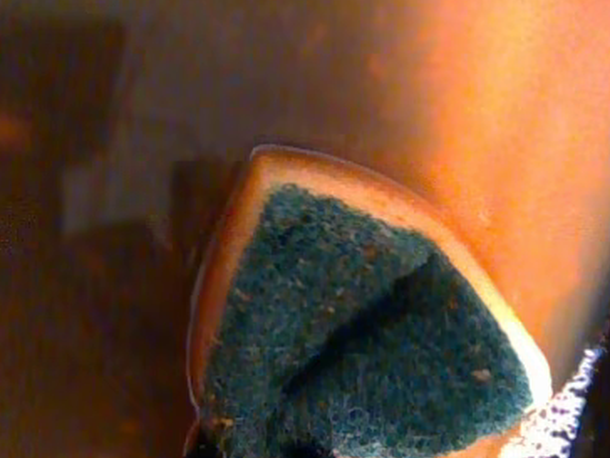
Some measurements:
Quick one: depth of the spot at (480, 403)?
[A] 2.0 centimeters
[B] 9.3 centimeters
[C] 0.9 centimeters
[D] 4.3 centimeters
[B]
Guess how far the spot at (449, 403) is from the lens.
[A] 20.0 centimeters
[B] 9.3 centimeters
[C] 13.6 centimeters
[B]
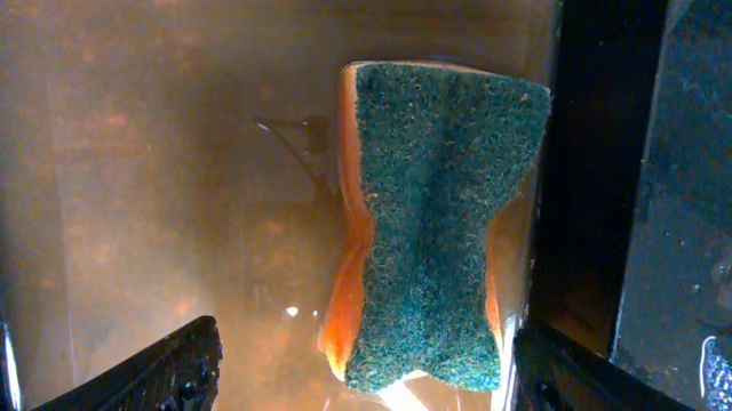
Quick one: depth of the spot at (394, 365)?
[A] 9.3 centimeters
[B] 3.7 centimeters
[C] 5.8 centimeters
[A]
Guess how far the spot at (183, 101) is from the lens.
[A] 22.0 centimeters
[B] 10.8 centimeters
[B]
